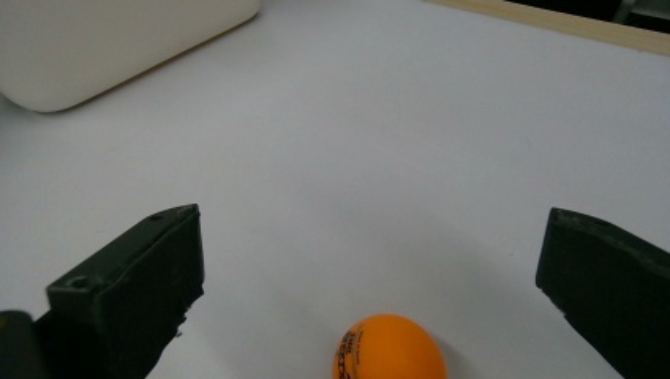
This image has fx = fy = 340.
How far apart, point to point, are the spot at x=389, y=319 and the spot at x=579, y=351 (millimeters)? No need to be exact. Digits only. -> 83
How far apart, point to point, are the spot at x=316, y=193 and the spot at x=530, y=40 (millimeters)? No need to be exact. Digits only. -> 234
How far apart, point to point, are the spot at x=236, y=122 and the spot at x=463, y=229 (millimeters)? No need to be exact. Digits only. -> 172
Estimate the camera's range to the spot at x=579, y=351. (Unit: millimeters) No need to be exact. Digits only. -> 138
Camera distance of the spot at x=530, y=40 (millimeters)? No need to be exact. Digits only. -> 289
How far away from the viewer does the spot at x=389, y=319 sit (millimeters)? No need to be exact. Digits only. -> 122
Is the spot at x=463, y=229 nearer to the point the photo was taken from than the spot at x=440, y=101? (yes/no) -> yes
